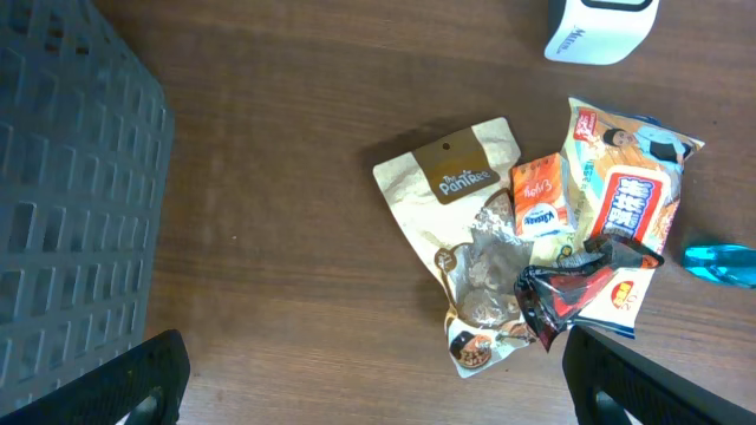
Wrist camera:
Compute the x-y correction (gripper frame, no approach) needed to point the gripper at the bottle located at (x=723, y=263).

Right: 334 mm and down: 134 mm.

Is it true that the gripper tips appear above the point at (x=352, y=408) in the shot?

Yes.

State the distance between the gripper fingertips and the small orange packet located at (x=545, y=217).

Roughly 300 mm.

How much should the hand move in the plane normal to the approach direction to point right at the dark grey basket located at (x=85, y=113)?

Left: 194 mm and up: 21 mm.

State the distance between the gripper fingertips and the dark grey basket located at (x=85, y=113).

Roughly 268 mm.

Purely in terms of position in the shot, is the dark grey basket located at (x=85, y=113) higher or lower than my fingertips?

Higher.

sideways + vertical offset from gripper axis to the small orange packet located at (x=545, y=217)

Right: 153 mm and down: 86 mm.

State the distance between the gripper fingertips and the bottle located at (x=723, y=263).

Roughly 432 mm.

